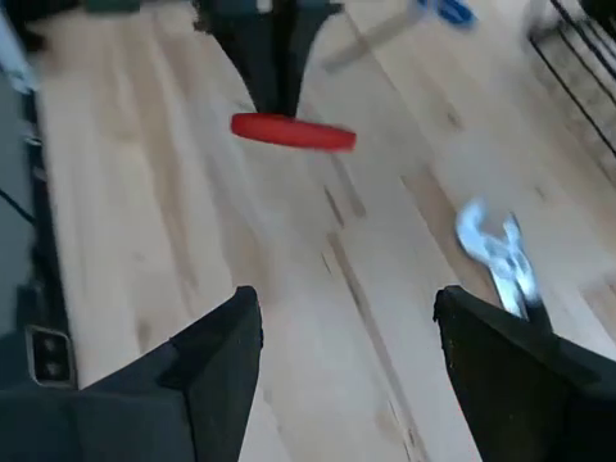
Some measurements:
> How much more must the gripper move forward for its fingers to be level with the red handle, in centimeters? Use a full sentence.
Along the tool axis, the red handle sits beyond the tool tip by 13.0cm.
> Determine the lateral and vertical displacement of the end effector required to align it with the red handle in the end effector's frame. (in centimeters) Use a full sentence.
The sideways and vertical offset from the gripper's axis to the red handle is 3.1cm to the left and 3.0cm up.
